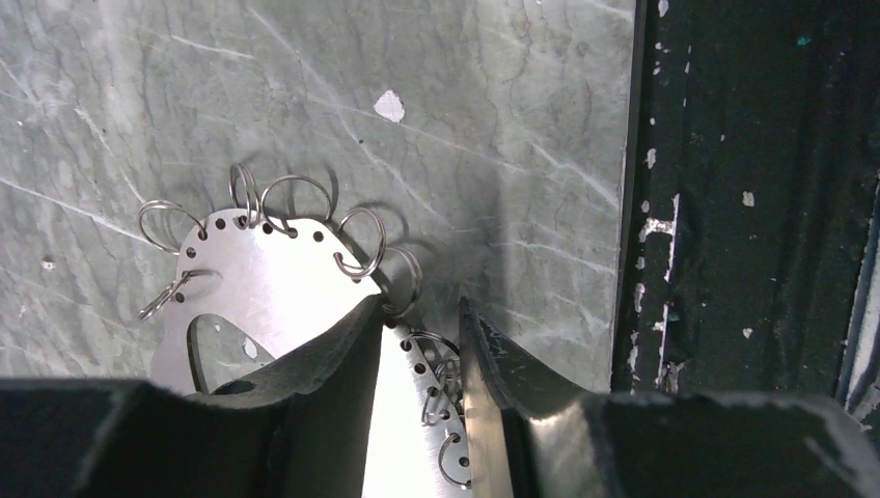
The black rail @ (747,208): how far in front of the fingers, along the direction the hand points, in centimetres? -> I'd say 1.1 centimetres.
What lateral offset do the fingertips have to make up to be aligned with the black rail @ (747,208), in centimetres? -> Estimate: 9.5 centimetres right.
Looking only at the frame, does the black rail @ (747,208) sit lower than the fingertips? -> No.
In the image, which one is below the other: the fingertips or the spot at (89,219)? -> In the image, the fingertips are below the spot at (89,219).
